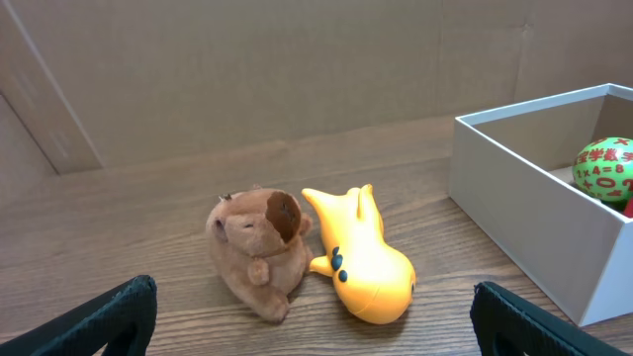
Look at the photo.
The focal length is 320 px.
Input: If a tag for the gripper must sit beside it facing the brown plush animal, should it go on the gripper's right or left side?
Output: left
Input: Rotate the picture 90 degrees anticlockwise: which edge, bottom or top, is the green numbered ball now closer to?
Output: top
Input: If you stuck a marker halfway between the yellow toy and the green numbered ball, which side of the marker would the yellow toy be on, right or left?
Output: left
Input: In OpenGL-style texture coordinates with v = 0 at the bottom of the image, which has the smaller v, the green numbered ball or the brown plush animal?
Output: the brown plush animal
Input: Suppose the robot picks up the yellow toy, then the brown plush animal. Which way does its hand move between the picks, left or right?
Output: left
